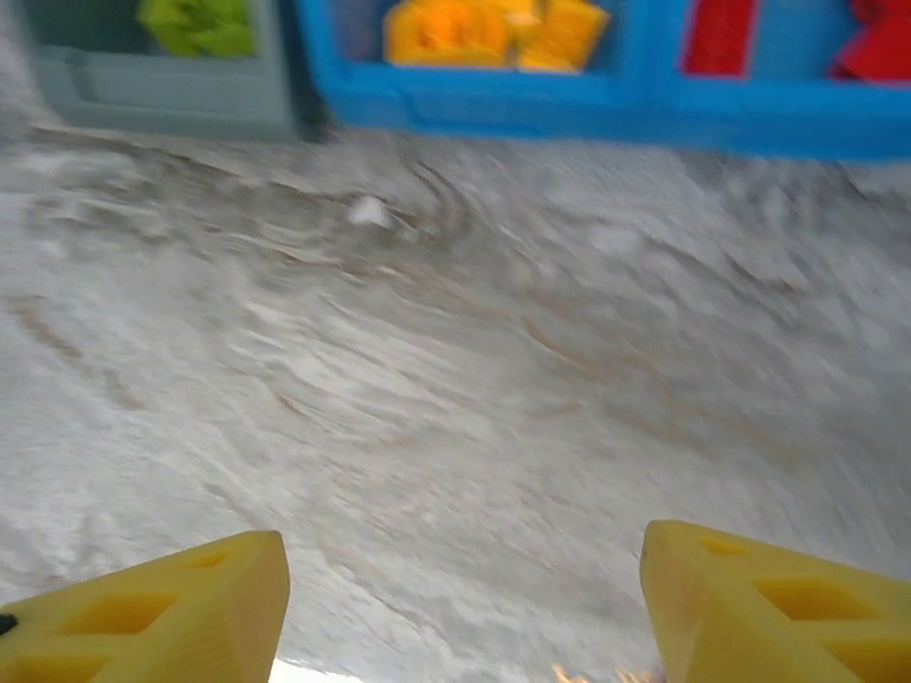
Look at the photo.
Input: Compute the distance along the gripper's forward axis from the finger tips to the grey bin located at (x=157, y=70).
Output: 245 millimetres
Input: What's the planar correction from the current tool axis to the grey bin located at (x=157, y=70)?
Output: 153 millimetres to the left, 78 millimetres up
